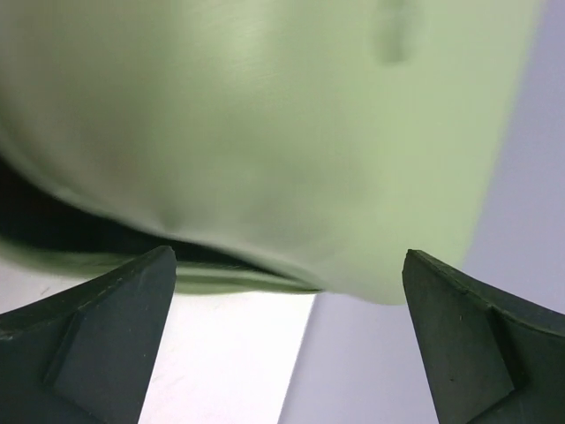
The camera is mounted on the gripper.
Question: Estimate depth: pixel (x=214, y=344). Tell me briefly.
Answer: From where the picture was taken, pixel (x=214, y=344) is about 0.446 m away.

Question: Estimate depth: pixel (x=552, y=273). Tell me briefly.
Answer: From where the picture was taken, pixel (x=552, y=273) is about 0.442 m away.

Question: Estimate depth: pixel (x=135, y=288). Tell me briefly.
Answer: From where the picture was taken, pixel (x=135, y=288) is about 0.114 m away.

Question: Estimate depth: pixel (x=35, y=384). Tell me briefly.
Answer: From where the picture was taken, pixel (x=35, y=384) is about 0.071 m away.

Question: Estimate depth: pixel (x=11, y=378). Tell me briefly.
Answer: From where the picture was taken, pixel (x=11, y=378) is about 0.065 m away.

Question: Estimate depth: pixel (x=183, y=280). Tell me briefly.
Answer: From where the picture was taken, pixel (x=183, y=280) is about 0.269 m away.

